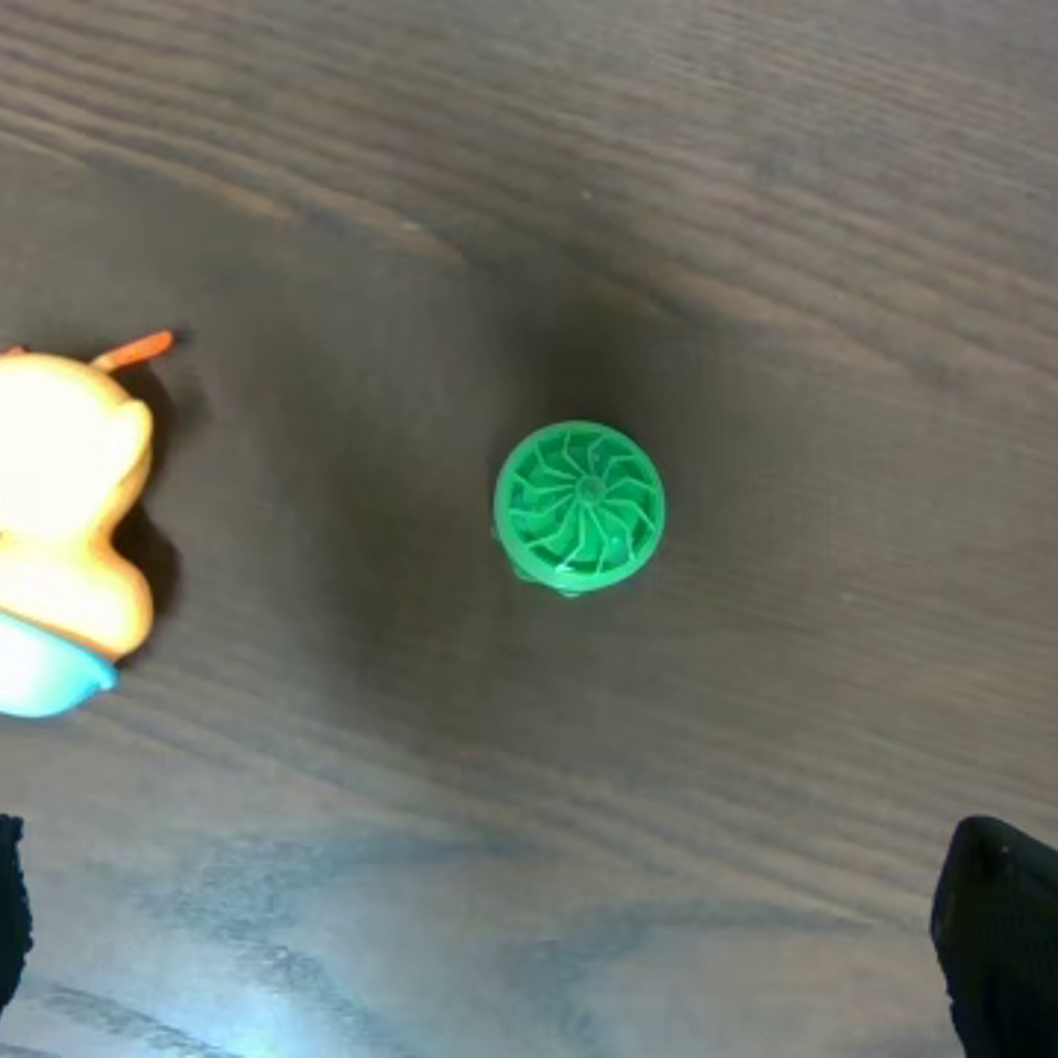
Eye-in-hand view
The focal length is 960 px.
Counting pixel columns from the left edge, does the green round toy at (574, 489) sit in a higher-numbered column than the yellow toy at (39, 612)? yes
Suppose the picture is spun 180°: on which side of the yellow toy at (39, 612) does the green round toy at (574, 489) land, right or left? left
